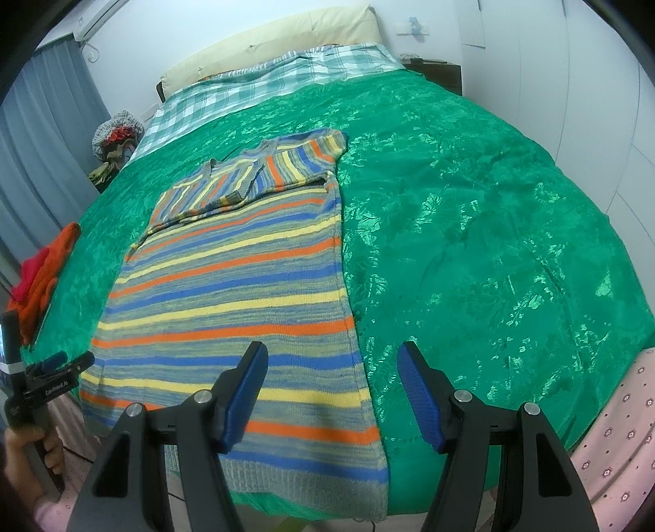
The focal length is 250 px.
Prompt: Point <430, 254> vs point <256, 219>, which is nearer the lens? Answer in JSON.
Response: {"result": "point <430, 254>"}

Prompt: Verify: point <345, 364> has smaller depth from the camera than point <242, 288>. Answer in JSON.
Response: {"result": true}

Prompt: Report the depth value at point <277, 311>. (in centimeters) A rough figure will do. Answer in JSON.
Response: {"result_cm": 20}

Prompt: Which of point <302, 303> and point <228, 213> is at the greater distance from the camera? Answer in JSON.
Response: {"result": "point <228, 213>"}

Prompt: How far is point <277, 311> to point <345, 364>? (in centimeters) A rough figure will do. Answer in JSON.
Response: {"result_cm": 7}

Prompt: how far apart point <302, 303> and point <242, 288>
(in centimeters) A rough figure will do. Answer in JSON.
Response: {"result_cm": 6}

